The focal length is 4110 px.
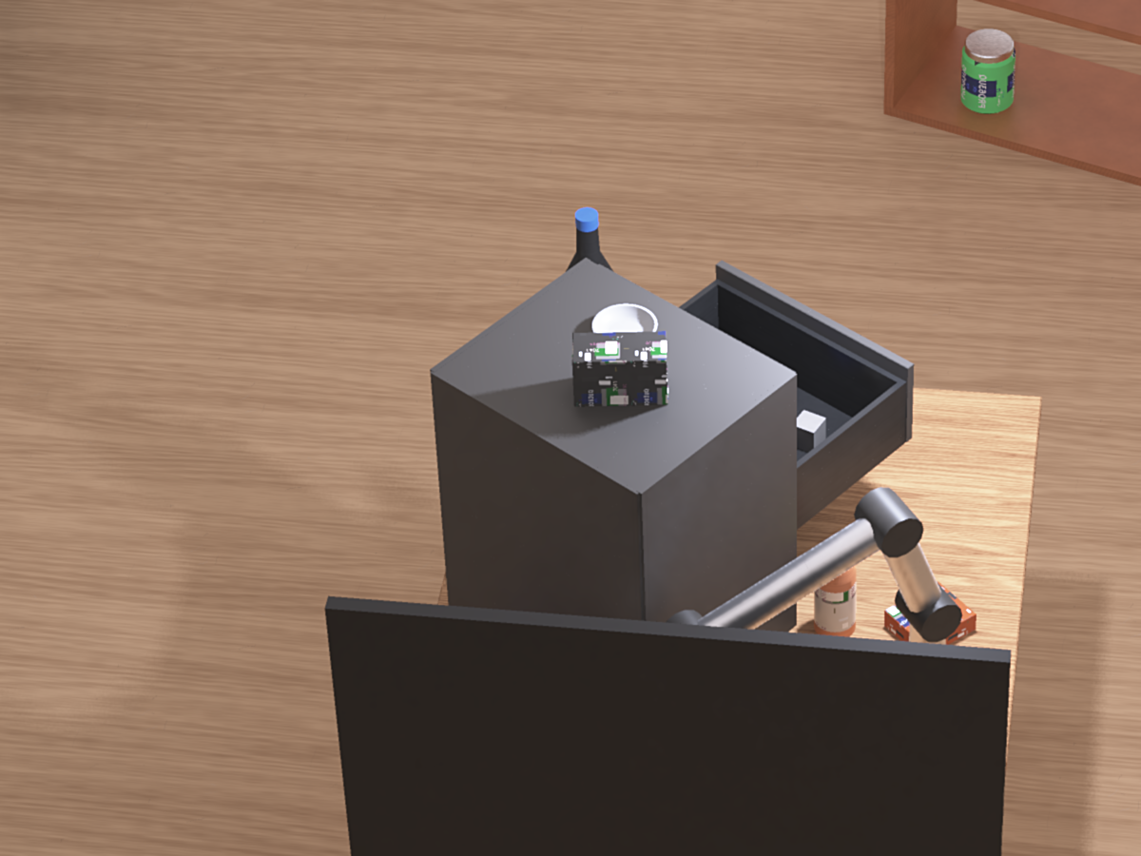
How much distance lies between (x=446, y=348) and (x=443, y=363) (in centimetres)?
161.8

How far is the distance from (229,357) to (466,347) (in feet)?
5.426

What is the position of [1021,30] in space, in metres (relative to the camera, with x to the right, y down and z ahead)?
(0.788, -0.694, 7.189)

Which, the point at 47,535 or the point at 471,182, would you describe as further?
the point at 471,182

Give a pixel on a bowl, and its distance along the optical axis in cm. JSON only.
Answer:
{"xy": [625, 320], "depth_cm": 503.0}

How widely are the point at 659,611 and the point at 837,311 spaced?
1.766 m

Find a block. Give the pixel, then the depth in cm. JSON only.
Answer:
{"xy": [810, 431], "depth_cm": 522.5}

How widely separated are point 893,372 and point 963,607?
1.017ft

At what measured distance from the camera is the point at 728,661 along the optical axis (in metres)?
4.550

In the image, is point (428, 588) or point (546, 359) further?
point (428, 588)

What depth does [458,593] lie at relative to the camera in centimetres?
520.1

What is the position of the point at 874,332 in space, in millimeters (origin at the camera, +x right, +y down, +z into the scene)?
(487, -153, 6594)

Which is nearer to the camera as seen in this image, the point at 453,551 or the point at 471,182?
the point at 453,551

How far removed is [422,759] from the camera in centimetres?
472.9

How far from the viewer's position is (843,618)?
518.0cm

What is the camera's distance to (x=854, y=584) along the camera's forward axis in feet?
16.921

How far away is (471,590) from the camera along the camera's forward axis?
517.6 centimetres

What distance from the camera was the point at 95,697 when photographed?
6039 mm

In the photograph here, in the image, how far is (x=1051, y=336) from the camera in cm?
657.1
